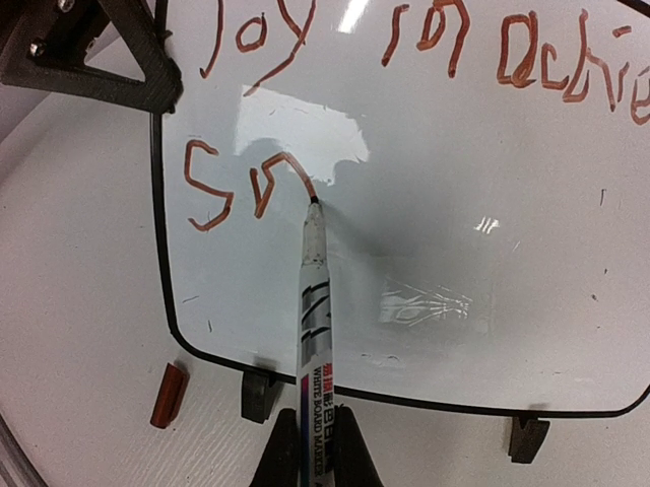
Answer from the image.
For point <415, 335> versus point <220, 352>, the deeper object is point <220, 352>.
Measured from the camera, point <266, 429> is 187 mm away.
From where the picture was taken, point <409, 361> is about 159 mm away.
